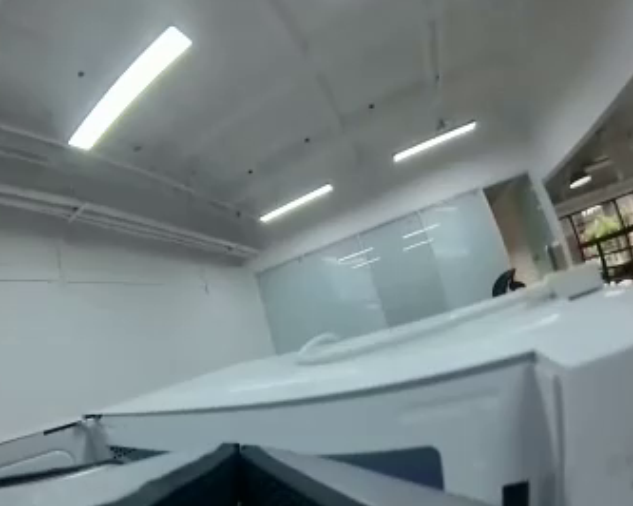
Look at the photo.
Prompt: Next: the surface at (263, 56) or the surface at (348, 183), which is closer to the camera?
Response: the surface at (263, 56)

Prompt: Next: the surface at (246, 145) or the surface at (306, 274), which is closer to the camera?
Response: the surface at (246, 145)

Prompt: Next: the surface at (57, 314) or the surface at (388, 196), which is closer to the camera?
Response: the surface at (57, 314)

